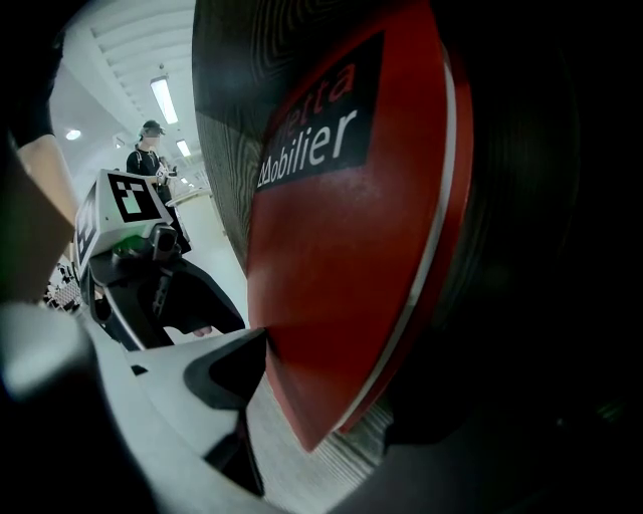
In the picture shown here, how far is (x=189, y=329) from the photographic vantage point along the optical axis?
0.132 m

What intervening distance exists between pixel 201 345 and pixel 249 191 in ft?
0.496

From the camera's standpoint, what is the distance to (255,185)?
0.489 ft

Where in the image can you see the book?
(352, 251)

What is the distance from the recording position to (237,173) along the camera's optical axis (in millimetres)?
135

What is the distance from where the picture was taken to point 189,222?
99.4 cm

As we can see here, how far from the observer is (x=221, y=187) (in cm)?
13.1

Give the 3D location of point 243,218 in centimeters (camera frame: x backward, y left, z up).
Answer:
(-15.5, 9.0, 4.4)

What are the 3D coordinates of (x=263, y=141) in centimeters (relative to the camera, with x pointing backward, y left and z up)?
(-13.5, 6.6, 12.7)

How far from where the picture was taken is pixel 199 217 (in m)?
1.050

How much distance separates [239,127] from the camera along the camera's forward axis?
0.377ft

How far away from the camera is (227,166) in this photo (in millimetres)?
126
